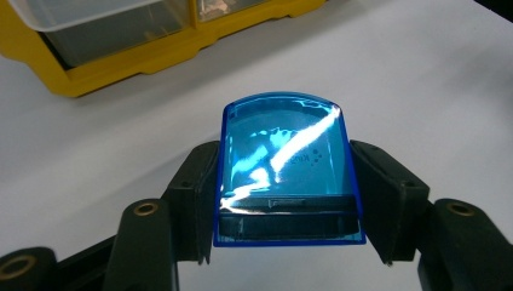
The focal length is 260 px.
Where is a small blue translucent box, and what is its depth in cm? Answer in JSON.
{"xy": [287, 199], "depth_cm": 8.7}
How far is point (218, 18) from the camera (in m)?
0.27
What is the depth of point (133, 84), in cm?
24.7
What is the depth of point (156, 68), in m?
0.25
